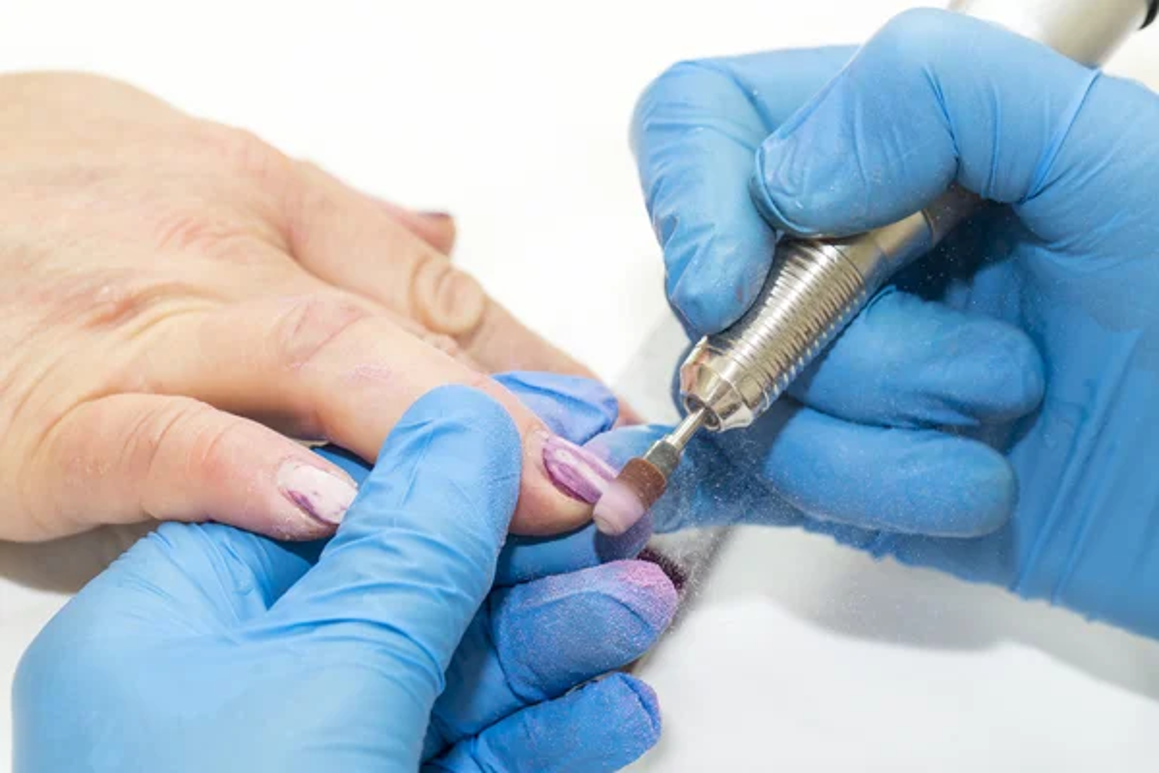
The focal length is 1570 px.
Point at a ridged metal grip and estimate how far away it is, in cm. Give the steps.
Position in the image: (773, 335)
Opposite edges: (692, 410), (845, 256)
Size in the image = sqrt((845 - 692)**2 + (410 - 256)**2) = 217 px
Actual size ~ 3.7 cm
Depth = focal length * actual size / size in the image = 1570 * 3.7 / 217 = 26.8 cm
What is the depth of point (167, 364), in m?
0.300
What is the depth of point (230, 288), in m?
0.321
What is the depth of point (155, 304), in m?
0.313
